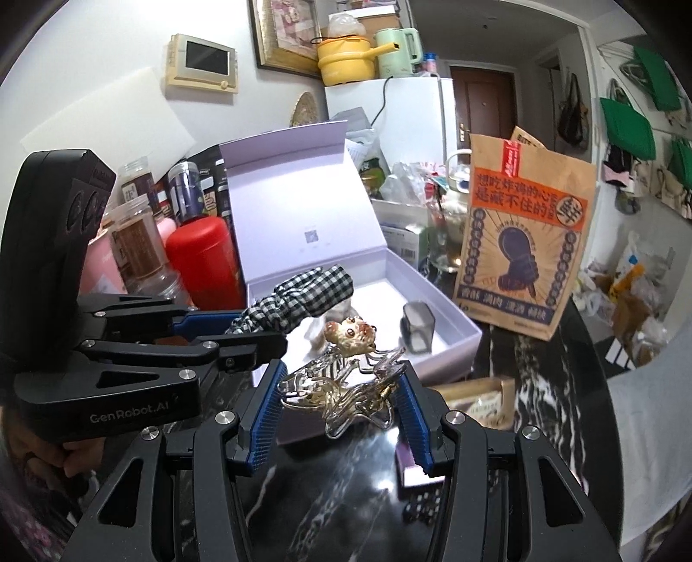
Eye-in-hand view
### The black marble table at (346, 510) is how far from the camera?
16.6 cm

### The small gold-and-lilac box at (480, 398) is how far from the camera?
18.9 cm

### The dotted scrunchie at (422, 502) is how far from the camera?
14.9 cm

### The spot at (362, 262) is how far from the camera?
40.9 cm

